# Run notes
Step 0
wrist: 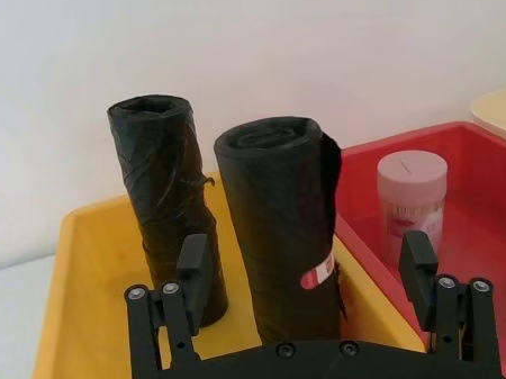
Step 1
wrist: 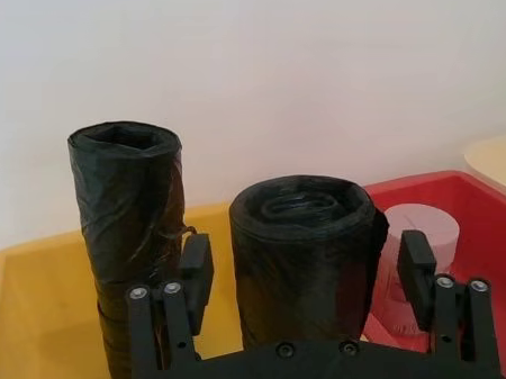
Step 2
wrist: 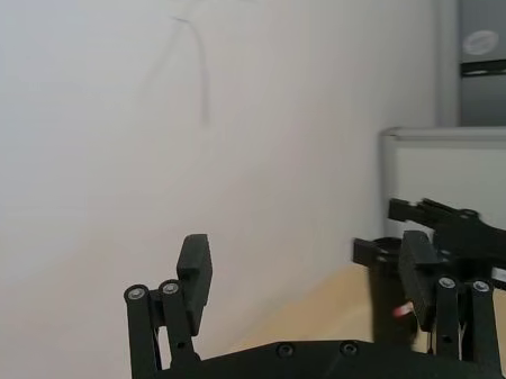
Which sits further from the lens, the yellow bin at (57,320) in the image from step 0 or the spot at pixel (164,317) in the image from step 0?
Looks like the yellow bin at (57,320) in the image from step 0.
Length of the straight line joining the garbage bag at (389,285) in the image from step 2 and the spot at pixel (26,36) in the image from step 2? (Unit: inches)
That's roughly 14.1 inches.
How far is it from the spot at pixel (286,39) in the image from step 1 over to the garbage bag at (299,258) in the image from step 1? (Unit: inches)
10.7 inches or so.
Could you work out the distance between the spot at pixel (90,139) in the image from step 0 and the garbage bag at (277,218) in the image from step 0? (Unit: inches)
About 10.1 inches apart.
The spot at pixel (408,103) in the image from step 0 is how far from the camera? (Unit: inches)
About 19.6 inches from the camera.
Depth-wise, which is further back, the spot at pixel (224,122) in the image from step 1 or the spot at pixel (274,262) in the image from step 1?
The farther one is the spot at pixel (224,122) in the image from step 1.
